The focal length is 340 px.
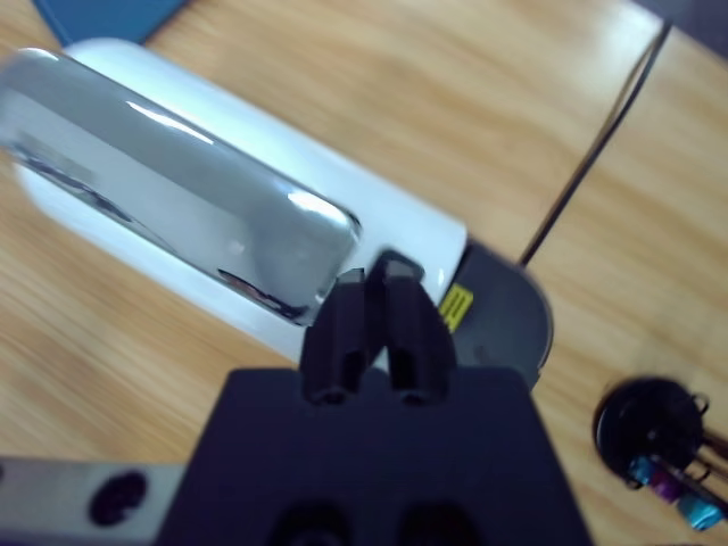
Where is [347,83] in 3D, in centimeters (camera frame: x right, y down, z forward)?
(-2.6, -21.0, 34.5)

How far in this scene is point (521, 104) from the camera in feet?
1.104

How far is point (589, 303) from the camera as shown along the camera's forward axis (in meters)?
0.341

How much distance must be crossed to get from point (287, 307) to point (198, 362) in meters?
0.286

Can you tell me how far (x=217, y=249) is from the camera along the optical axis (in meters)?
0.134

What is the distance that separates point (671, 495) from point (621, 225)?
24.4 centimetres

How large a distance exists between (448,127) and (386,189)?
23.8 centimetres

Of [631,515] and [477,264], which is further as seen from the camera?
[631,515]

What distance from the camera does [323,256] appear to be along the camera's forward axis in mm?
131

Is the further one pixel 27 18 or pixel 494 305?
pixel 27 18

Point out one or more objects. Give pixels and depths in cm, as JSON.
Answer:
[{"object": "black capsule stand", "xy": [654, 437], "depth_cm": 32.3}]

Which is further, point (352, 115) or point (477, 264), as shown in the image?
point (352, 115)

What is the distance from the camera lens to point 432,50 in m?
0.339

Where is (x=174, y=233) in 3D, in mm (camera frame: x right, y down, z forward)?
(-80, -22, 136)

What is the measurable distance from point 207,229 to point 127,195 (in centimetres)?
3.6

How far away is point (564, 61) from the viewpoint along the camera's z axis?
1.089 feet

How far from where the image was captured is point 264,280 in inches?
5.32

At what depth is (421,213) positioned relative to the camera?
0.146 metres
